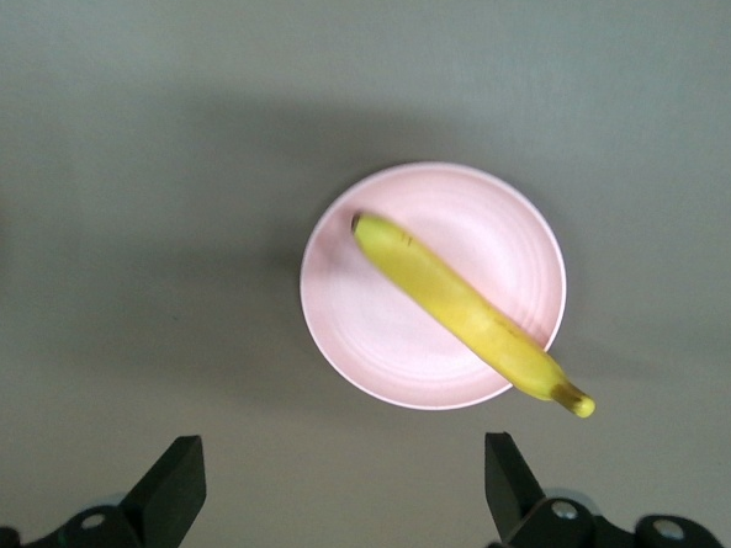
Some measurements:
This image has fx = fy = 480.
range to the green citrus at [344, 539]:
Can't see any green citrus
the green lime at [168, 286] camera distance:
Can't see any green lime
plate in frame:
Yes
